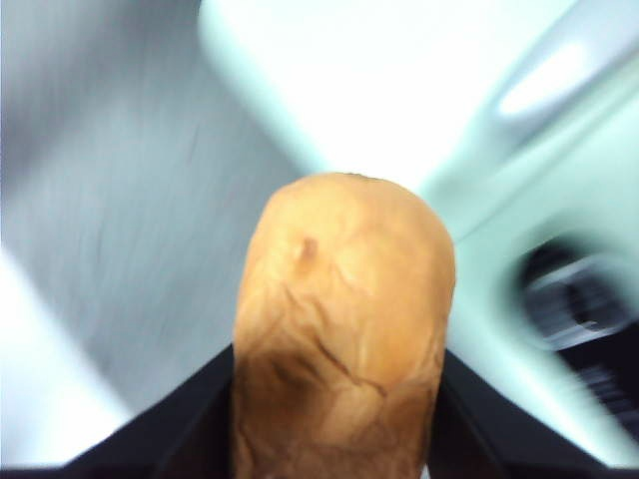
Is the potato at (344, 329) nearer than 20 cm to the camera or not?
Yes
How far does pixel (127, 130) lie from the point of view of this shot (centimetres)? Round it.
31 cm
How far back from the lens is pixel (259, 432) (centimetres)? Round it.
9 cm
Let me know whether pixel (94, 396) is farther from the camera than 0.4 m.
No
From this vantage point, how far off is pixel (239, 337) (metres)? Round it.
0.09 m
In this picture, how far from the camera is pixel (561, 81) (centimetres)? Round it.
18 cm
